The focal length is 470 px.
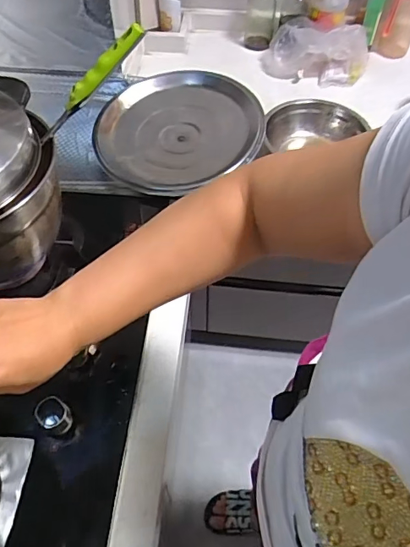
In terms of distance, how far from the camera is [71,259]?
2.790 feet

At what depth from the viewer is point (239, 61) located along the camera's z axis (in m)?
1.384

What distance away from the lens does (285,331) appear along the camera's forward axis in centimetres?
163.3

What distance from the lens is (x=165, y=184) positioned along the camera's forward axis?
98.1 cm

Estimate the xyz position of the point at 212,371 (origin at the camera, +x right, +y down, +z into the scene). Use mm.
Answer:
(28, 364, 1781)

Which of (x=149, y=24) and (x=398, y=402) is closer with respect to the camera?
(x=398, y=402)

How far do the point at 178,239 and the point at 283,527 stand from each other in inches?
11.11

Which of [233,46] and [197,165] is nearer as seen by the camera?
[197,165]

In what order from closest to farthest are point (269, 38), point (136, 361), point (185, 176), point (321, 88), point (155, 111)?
1. point (136, 361)
2. point (185, 176)
3. point (155, 111)
4. point (321, 88)
5. point (269, 38)

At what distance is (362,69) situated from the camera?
1.233 meters

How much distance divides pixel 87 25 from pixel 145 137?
350mm

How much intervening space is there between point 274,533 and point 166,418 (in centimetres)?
26.8

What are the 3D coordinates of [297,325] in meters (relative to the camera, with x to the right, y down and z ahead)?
(0.308, 0.174, 1.593)

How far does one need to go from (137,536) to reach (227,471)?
0.986m

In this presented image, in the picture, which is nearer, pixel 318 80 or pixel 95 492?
pixel 95 492

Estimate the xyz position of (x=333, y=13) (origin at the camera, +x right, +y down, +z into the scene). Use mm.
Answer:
(331, -669, 1189)

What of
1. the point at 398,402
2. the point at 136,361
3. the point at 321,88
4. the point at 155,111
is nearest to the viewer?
the point at 398,402

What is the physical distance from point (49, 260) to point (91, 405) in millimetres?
274

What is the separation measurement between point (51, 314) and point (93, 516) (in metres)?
0.463

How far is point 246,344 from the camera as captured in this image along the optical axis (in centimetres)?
184.0

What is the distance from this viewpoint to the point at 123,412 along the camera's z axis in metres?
0.702

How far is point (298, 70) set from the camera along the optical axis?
1246mm

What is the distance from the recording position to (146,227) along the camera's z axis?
0.462 m
